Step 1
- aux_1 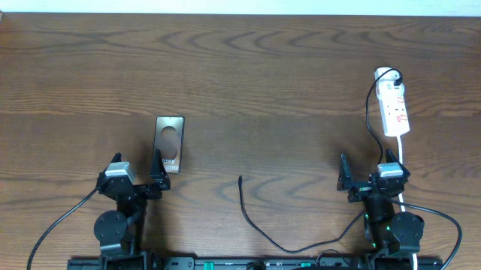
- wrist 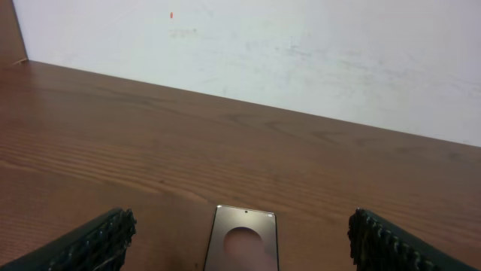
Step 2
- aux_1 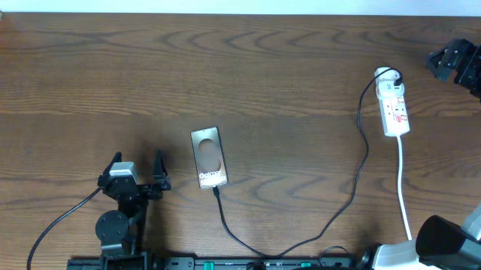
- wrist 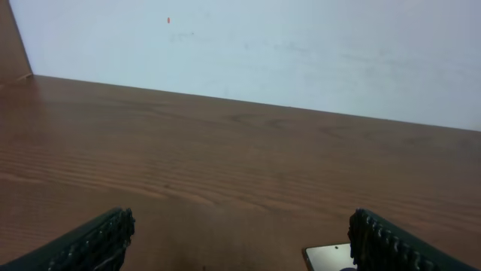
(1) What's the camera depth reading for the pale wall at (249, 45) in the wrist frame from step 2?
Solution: Its depth is about 0.551 m.
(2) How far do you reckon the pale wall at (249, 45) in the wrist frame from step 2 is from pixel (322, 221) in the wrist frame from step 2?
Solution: ~0.403 m
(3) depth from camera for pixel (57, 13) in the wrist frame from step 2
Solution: It's 0.533 m away.
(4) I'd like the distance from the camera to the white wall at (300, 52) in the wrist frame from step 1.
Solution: I'd say 0.545 m.
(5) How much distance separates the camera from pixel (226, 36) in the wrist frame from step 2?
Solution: I'd estimate 0.543 m.
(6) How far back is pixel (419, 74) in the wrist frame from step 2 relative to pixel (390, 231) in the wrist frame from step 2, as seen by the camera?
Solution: 0.495 m more distance.
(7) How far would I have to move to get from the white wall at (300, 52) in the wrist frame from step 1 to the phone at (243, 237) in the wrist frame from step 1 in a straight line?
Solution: Just about 0.424 m.
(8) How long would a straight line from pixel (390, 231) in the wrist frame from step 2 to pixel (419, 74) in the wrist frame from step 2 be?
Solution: Just about 0.643 m.
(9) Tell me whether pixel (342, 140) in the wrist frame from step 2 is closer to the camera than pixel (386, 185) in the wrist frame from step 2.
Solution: no
